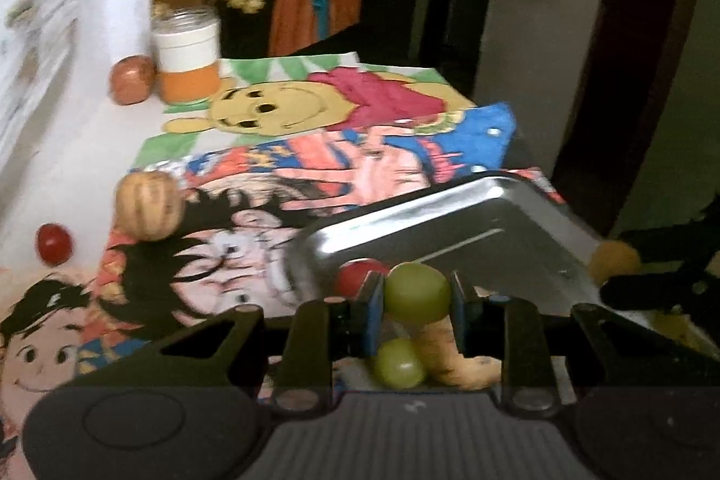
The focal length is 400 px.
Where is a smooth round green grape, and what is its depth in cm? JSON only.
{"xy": [416, 292], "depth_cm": 14.9}
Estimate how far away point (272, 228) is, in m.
0.28
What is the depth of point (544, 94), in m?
1.23
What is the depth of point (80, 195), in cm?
25.9
